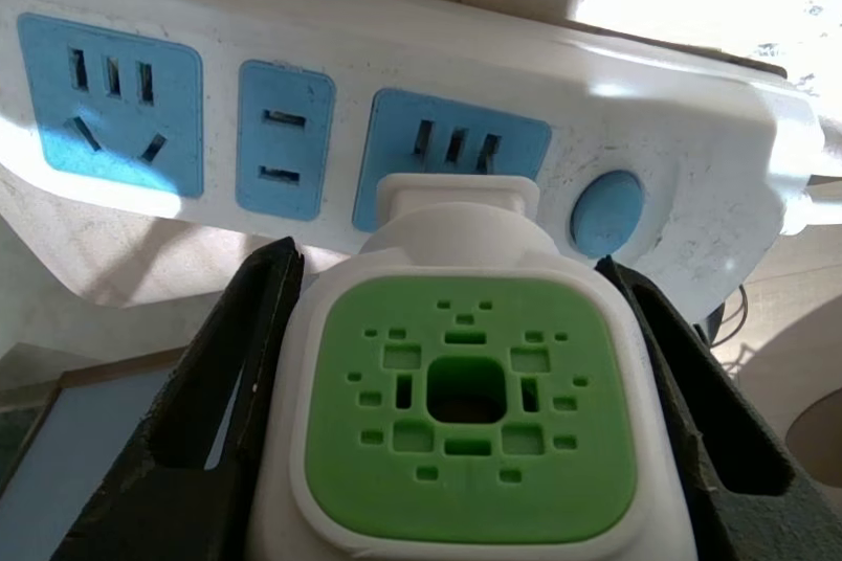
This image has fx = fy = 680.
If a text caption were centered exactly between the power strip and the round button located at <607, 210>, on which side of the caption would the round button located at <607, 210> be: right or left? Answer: right
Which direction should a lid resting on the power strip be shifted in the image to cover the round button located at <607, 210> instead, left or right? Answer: right
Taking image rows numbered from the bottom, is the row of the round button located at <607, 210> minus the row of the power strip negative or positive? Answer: negative
